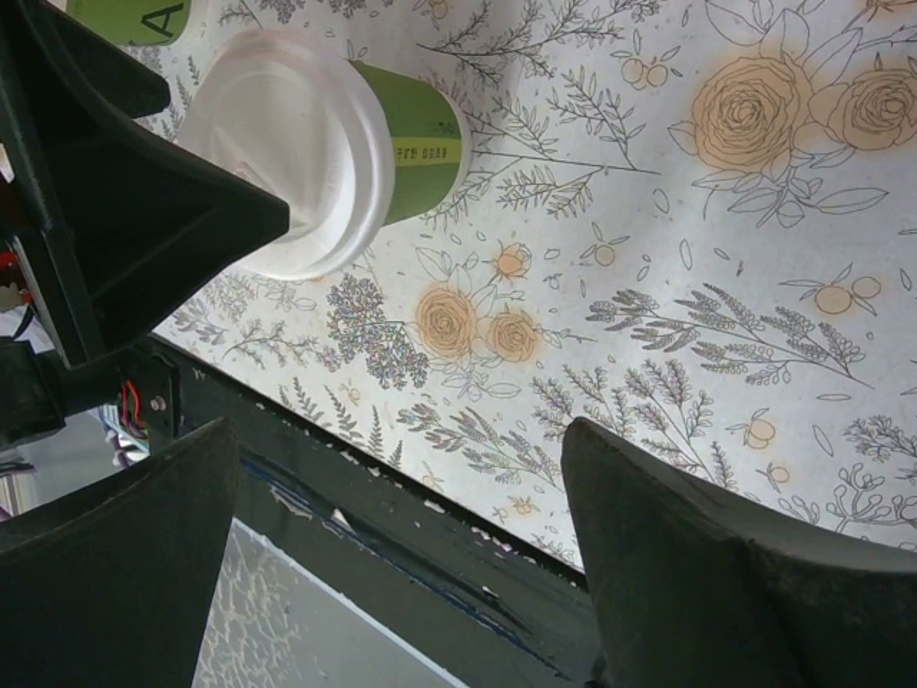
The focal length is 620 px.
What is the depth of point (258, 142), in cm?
22.9
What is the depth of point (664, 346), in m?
0.275
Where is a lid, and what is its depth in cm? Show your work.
Pixel: (284, 118)
Opposite edges: (236, 37), (347, 262)
Span in the image = sqrt((347 - 236)**2 + (262 - 37)**2) = 251 px
Actual span ~ 9.0 cm
Depth = focal length * actual span / span in the image = 620 * 9.0 / 251 = 22.2 cm
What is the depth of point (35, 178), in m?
0.130
